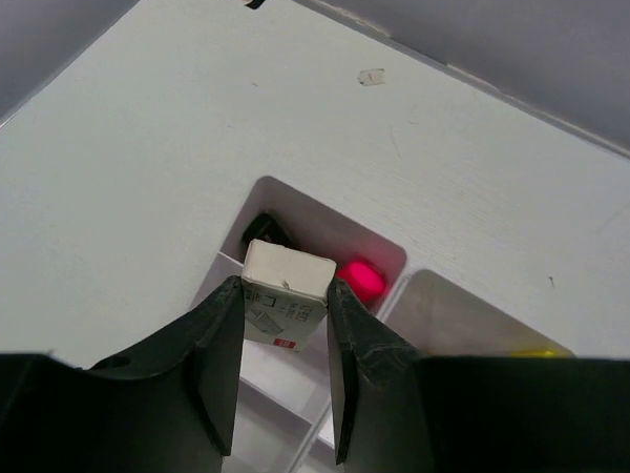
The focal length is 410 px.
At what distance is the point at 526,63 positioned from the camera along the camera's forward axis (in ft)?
1.459

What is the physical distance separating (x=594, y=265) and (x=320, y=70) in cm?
32.6

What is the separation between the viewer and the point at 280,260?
136 millimetres

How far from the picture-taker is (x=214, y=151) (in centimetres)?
38.6

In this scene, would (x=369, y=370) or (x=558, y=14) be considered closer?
(x=369, y=370)

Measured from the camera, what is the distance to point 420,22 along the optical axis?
47.0 centimetres

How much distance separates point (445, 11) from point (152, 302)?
0.415 metres

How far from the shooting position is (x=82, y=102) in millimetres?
392

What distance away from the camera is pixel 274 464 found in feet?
0.948

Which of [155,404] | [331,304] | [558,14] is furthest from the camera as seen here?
[558,14]

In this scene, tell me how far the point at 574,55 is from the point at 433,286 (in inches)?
13.47

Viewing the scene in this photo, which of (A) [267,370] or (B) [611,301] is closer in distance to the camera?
(A) [267,370]

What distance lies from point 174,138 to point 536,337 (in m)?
0.335

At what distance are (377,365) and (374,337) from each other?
1.7 centimetres

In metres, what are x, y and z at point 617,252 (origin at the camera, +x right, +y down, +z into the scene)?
(0.283, 0.015, 0.389)

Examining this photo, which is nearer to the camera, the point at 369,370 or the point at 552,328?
the point at 369,370

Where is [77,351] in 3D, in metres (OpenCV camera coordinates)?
(-0.181, 0.088, 0.305)

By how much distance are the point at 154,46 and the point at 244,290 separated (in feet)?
1.281

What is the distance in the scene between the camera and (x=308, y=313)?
0.143 m

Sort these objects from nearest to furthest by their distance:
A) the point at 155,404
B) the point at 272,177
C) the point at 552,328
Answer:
1. the point at 155,404
2. the point at 272,177
3. the point at 552,328

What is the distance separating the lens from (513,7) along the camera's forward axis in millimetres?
405

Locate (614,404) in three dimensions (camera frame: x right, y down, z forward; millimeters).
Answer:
(23, 13, 32)

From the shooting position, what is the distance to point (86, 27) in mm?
446
